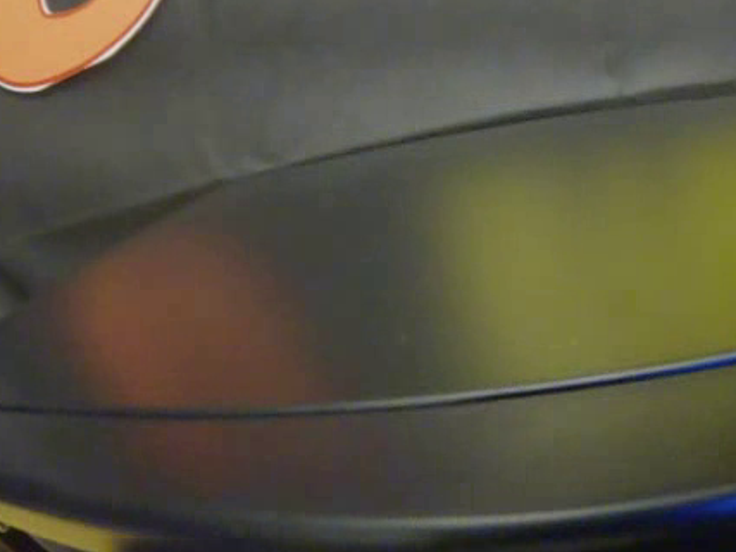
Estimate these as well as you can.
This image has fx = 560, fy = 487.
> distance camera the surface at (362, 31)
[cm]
approximately 39.0 centimeters
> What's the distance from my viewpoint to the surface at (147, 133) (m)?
approximately 0.446 meters
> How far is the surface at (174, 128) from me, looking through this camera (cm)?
approximately 43.9 centimeters
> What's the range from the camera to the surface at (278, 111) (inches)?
approximately 16.4 inches
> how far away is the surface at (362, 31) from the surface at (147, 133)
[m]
approximately 0.204 meters
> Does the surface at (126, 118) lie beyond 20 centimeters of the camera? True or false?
true
